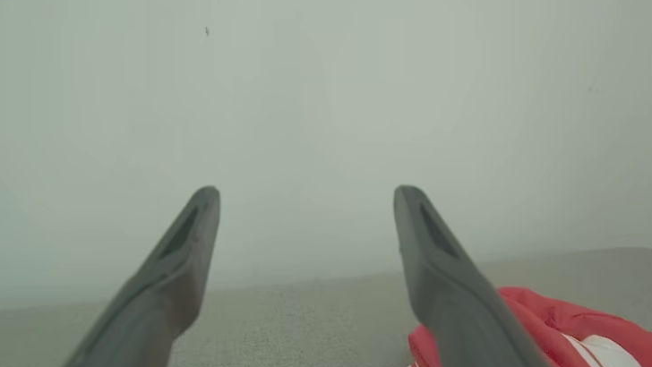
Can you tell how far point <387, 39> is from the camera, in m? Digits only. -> 0.567
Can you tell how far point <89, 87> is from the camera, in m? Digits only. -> 0.480
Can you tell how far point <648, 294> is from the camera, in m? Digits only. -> 0.497
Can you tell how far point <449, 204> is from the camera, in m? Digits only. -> 0.672
